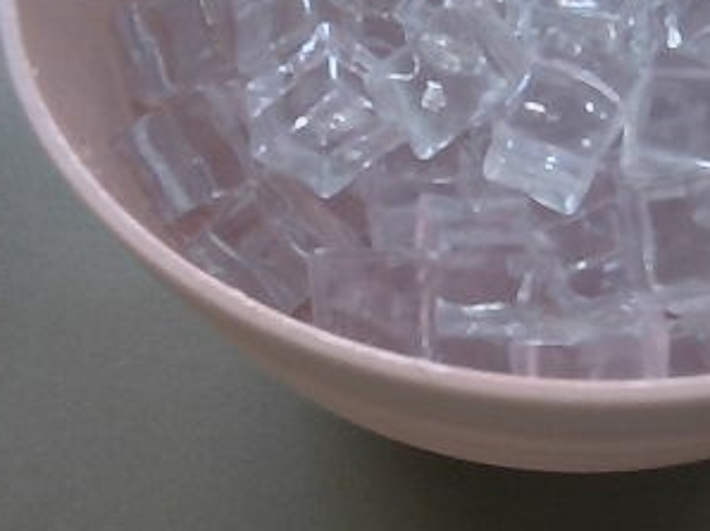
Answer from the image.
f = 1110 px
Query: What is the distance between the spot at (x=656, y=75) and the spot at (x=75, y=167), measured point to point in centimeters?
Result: 10 centimetres
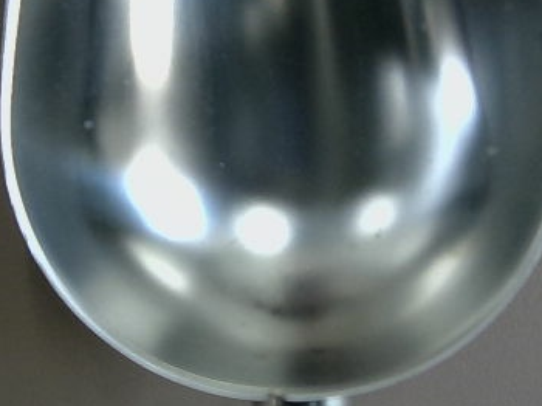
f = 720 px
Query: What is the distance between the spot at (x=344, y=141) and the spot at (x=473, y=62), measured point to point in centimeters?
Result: 3 centimetres
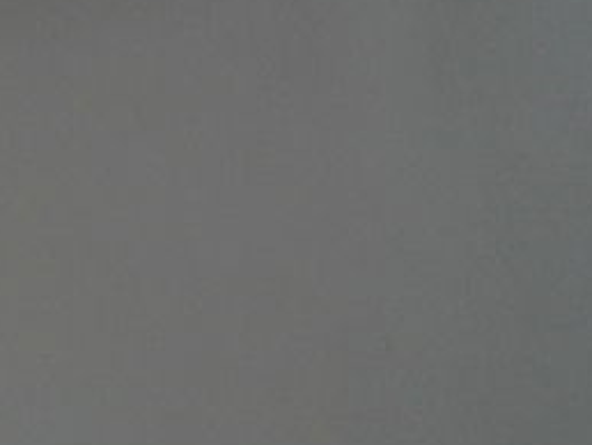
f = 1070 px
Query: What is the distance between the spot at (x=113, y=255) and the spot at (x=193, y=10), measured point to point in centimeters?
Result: 8 centimetres
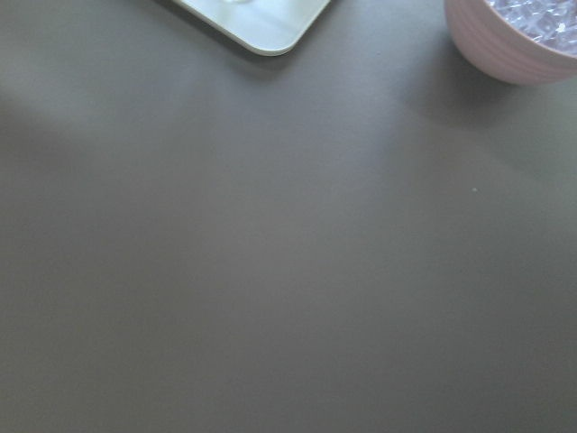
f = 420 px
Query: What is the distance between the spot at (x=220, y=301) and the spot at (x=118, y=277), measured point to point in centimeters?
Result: 9 centimetres
